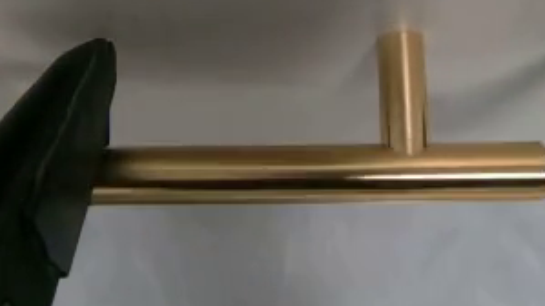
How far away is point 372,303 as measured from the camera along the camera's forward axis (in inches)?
20.52

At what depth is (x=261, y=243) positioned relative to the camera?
514mm

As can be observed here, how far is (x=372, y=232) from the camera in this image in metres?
0.521

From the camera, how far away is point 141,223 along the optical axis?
1.665ft

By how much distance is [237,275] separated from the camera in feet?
1.685

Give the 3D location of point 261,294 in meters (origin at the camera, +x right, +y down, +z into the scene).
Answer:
(-0.008, 0.117, 0.517)

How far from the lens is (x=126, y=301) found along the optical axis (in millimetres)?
504

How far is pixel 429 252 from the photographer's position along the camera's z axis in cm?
52.0

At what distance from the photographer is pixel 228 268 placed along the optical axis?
51.2 cm

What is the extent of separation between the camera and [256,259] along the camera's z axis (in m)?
0.515
